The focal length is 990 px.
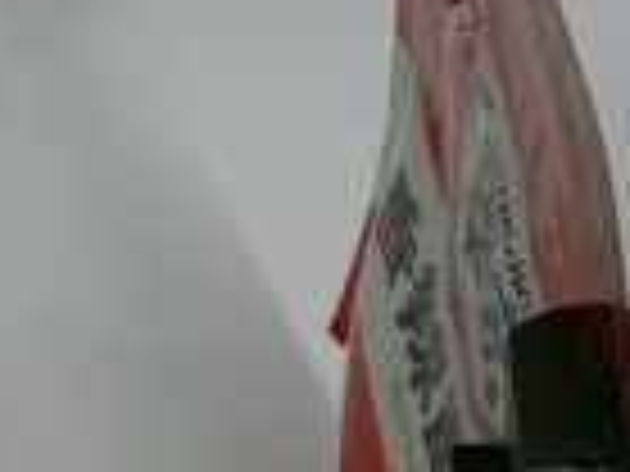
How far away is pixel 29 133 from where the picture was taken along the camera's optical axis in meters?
0.393

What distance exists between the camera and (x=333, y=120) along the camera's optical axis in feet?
1.318

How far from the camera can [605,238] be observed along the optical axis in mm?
92

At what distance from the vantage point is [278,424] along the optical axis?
13.54 inches

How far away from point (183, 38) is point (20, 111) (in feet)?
0.223

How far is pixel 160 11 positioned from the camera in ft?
1.384

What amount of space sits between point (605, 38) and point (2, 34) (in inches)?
9.59

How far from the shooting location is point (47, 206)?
38.0 cm

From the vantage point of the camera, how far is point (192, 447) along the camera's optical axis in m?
0.340

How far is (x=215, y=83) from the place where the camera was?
0.407 meters

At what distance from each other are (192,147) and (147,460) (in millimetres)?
122

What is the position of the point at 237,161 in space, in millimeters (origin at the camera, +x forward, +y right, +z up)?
(391, -27, 28)

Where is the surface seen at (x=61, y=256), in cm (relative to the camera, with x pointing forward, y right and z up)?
(37.1, -8.7, -0.8)

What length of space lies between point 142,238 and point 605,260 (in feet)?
0.973

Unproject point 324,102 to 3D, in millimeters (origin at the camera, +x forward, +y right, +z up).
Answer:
(405, 6, 53)

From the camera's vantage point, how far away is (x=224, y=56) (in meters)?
0.413

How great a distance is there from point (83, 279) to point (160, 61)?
0.096 m
